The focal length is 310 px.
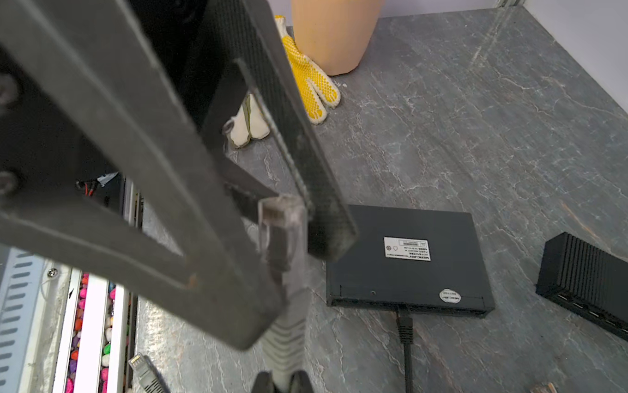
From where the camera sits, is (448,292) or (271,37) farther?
(448,292)

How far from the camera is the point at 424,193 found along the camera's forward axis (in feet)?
1.342

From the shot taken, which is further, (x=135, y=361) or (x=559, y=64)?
(x=559, y=64)

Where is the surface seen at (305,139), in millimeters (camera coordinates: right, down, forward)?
(-3, -14, 87)

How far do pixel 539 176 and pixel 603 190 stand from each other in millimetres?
76

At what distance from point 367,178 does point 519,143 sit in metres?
0.227

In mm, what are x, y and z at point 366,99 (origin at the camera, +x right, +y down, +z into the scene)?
(75, -136, 490)

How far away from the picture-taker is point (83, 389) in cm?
25.4

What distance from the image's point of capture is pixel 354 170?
416 mm

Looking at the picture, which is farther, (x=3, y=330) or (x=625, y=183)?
(x=625, y=183)

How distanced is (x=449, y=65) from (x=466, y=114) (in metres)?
0.107

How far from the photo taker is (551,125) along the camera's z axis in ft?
1.633

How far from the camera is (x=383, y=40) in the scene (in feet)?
1.889

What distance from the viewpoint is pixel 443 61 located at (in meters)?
0.557

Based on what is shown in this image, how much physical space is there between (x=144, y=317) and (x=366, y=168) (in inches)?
12.11

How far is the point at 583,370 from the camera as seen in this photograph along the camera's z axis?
319 mm

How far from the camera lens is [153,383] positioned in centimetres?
26.0
